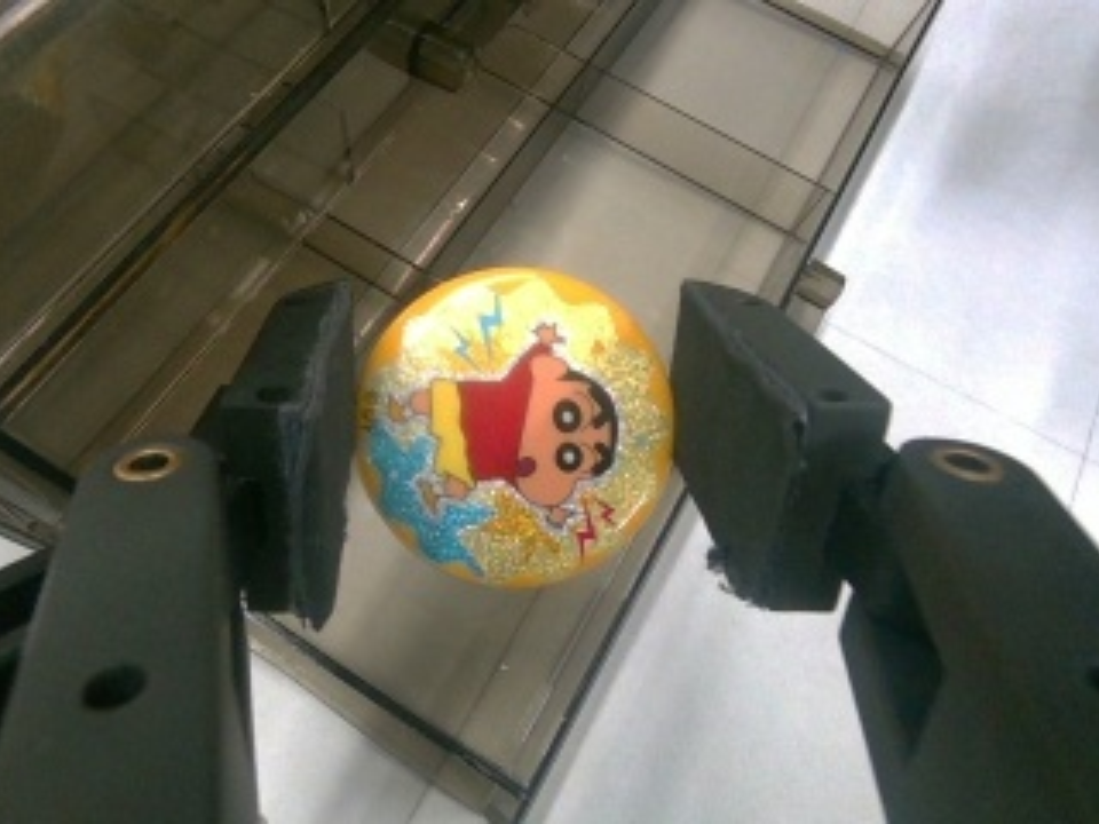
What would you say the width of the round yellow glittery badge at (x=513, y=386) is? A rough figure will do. Just about 0.04 m.
